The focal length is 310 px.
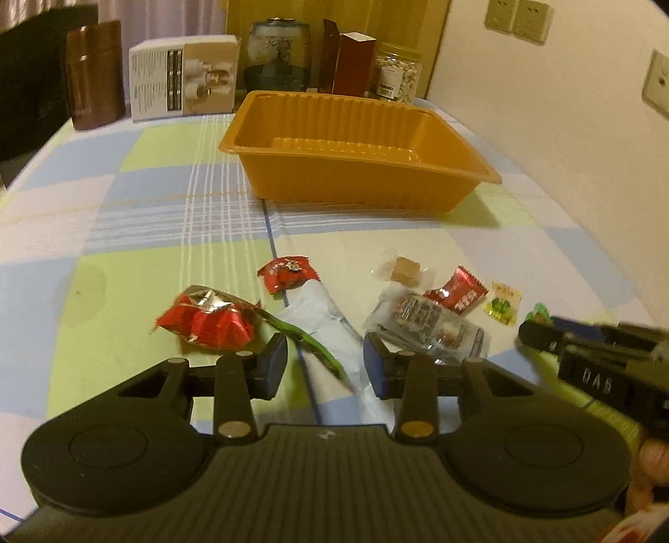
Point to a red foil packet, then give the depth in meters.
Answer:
[205, 322], 0.171 meters

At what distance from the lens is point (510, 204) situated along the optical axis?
1.245 ft

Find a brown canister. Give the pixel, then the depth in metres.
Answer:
[96,75], 0.347 metres

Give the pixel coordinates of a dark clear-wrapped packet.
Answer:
(422, 322)

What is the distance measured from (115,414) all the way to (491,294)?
27.9cm

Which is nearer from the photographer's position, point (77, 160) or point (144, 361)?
point (144, 361)

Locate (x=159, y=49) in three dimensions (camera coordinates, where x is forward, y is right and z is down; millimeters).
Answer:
(355, -266, -343)

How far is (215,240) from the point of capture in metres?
0.257

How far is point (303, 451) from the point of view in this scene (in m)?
0.054

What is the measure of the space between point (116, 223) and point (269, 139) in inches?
9.47

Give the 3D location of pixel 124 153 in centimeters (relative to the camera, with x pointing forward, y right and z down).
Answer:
(34.9, -28.0, -15.4)

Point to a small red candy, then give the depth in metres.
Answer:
(289, 272), 0.226 metres

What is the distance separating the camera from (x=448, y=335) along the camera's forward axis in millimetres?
189

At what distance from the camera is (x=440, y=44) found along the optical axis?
615mm

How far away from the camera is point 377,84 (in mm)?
579

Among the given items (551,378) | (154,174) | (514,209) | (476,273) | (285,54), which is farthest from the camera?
(285,54)

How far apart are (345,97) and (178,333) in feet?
1.239

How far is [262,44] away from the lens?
440mm

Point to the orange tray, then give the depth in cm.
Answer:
(356, 188), 29.0 cm

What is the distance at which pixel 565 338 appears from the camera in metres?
0.150

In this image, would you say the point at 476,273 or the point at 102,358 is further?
the point at 476,273

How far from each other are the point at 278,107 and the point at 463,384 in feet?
1.354

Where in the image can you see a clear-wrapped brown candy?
(404, 270)
